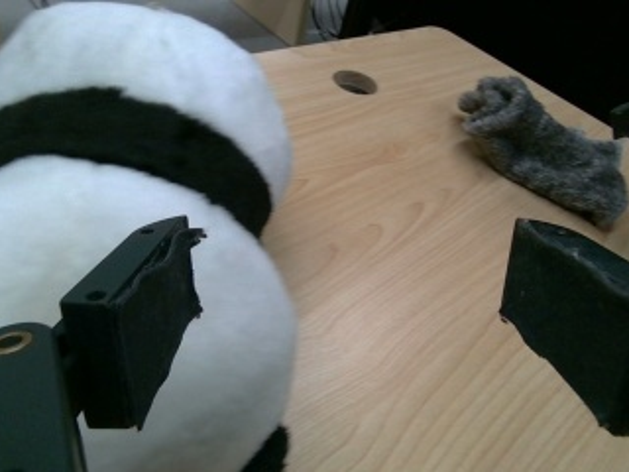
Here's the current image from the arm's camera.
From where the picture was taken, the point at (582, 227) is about 0.36 m away.
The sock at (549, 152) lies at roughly 0.38 m from the camera.
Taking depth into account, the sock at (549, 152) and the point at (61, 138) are 0.38 m apart.
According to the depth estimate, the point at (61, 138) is 0.14 m from the camera.
